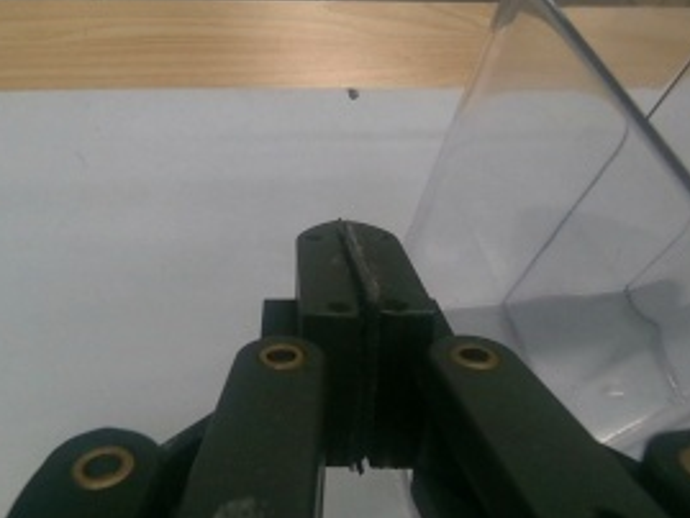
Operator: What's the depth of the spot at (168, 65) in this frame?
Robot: roughly 0.246 m
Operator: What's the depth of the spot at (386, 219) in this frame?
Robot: roughly 0.183 m
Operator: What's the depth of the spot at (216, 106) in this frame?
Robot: roughly 0.202 m
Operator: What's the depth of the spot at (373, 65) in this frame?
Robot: roughly 0.269 m
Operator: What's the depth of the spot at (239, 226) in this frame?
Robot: roughly 0.171 m
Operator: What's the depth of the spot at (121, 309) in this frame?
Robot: roughly 0.148 m
